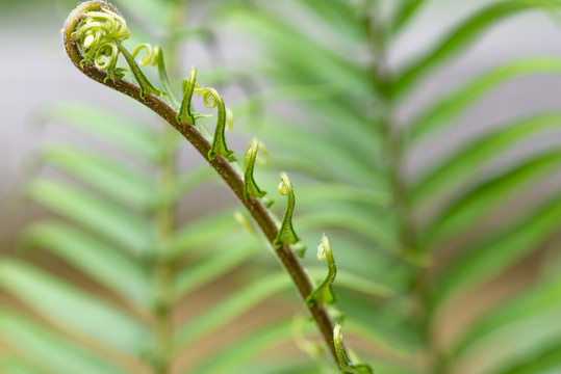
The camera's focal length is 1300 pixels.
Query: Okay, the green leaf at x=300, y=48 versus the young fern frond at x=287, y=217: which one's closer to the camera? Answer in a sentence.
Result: Between the green leaf at x=300, y=48 and the young fern frond at x=287, y=217, the one more in the foreground is the young fern frond.
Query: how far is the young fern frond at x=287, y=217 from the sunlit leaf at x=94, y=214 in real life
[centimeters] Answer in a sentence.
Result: The segment joining the sunlit leaf at x=94, y=214 and the young fern frond at x=287, y=217 has a length of 24.0 centimeters.
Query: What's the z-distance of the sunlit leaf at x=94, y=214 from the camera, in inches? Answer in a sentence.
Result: The range from the camera to the sunlit leaf at x=94, y=214 is 20.0 inches.
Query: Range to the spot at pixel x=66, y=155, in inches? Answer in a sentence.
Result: From the viewpoint of this photo, the spot at pixel x=66, y=155 is 20.0 inches away.
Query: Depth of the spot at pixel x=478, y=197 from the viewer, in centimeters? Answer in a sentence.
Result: The spot at pixel x=478, y=197 sits 47.2 centimeters from the camera.
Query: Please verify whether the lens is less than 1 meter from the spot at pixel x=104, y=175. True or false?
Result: True
